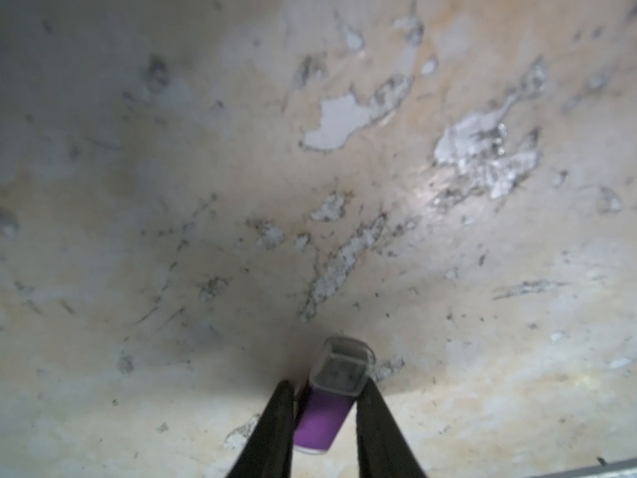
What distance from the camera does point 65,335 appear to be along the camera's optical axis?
3.37 inches

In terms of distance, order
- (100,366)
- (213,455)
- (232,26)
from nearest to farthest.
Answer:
(232,26) → (100,366) → (213,455)

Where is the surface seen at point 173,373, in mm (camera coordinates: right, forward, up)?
(-47, 90, -41)

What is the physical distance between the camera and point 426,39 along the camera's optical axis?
0.156ft

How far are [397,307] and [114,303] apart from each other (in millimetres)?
79

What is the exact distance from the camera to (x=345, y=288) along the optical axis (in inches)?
2.84

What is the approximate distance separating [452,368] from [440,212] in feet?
0.170

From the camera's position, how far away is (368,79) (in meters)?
0.051

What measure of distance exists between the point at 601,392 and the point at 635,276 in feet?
0.155

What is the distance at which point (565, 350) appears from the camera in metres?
0.079

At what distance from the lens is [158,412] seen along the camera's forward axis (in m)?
0.101

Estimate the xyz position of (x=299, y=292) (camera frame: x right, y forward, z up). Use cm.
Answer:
(-0.5, 7.3, -1.4)

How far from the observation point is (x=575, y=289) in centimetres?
6.9

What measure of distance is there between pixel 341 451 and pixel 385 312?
6.8cm

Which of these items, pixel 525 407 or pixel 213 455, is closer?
pixel 525 407

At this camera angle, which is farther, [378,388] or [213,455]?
[213,455]

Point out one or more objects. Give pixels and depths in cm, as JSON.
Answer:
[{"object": "purple usb flash drive", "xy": [323, 418], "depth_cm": 8.6}]

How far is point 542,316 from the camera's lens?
7.3 centimetres
